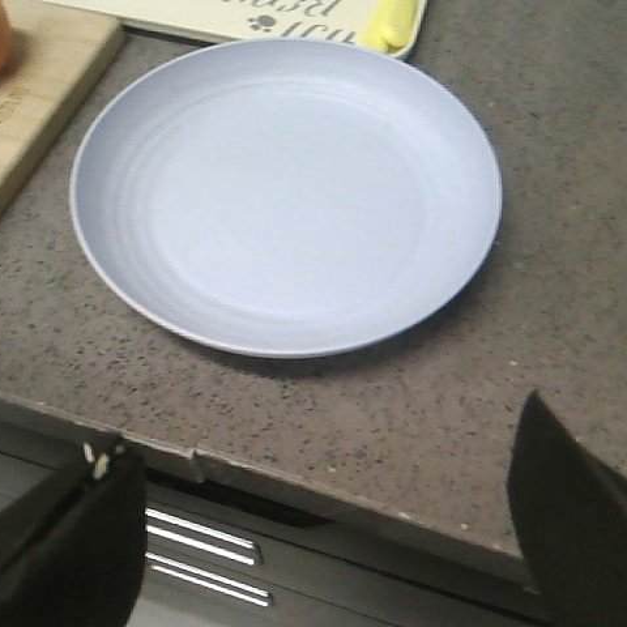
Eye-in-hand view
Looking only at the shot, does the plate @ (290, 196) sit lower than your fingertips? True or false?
false
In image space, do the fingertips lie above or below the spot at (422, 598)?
above
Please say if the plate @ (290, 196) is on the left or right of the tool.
left
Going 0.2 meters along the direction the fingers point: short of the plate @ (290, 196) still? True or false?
true
